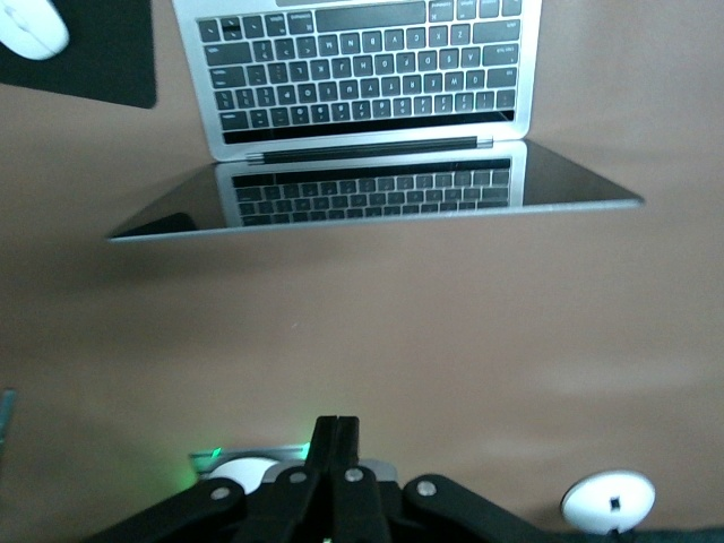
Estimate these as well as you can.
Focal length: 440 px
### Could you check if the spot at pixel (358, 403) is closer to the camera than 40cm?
No.

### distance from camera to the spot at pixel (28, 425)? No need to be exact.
60cm.

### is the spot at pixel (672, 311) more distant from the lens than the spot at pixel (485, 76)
Yes.

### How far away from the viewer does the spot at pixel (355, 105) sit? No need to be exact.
40cm.

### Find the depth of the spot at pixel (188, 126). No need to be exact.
41cm.

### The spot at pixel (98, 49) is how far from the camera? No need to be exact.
38cm.

